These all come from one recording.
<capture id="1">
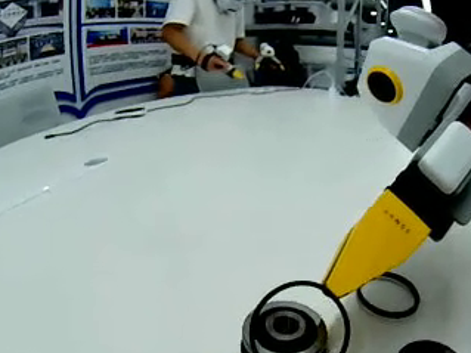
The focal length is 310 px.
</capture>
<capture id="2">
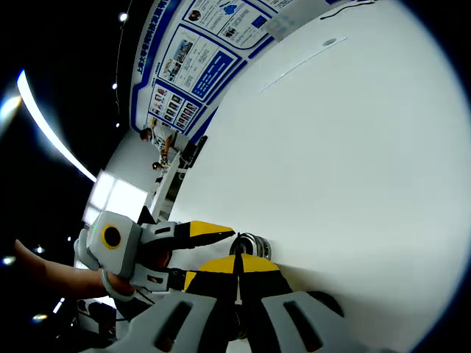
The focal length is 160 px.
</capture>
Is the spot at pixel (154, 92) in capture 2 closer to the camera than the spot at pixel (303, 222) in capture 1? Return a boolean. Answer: false
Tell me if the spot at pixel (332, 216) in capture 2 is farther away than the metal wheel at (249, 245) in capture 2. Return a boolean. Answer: false
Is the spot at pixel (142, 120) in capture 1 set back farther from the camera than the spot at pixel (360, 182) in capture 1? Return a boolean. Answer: true
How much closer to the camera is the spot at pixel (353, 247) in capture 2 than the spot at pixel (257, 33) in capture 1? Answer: 2473 mm
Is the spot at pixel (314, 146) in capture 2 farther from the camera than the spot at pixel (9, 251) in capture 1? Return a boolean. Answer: false
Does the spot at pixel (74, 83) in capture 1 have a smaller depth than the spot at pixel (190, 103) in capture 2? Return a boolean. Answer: true
